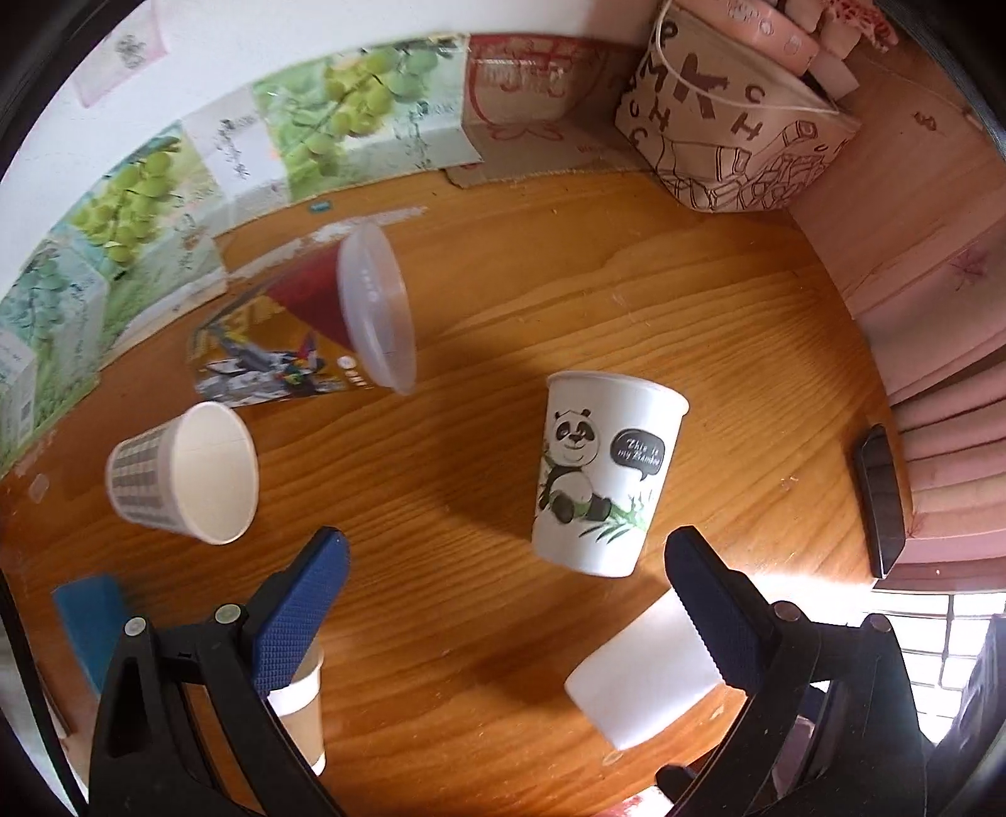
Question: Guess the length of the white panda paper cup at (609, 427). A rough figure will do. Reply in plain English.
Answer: Along its longest axis, the white panda paper cup at (609, 427) measures 0.08 meters.

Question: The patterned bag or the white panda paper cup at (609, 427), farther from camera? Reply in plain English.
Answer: As for the patterned bag and the white panda paper cup at (609, 427), the farther away is the patterned bag.

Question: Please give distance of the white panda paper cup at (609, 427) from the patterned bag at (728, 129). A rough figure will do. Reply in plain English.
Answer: The patterned bag at (728, 129) lies at a distance from the white panda paper cup at (609, 427) of about 0.25 meters.

